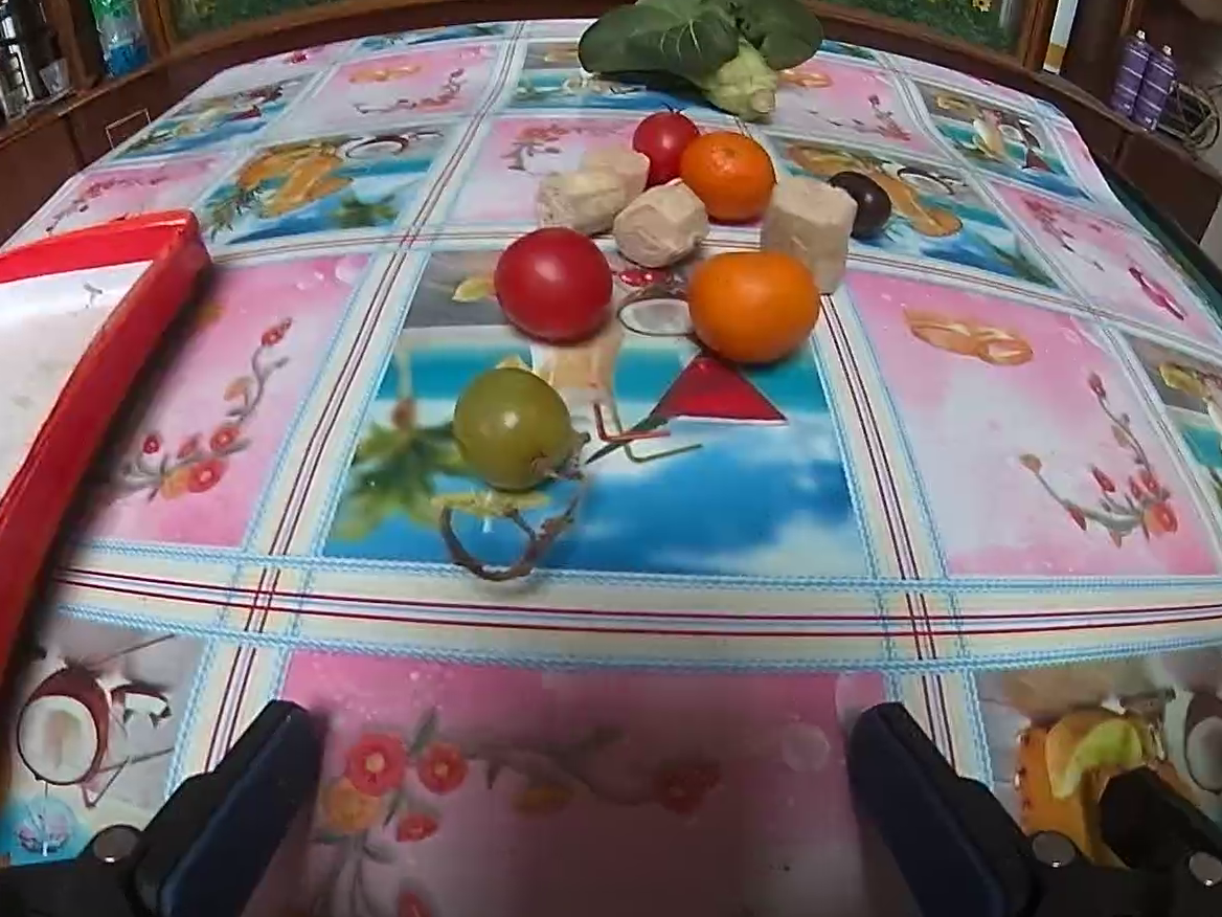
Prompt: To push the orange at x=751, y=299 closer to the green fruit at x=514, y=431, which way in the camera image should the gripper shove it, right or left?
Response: left

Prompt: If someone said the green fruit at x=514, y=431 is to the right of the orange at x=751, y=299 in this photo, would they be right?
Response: no

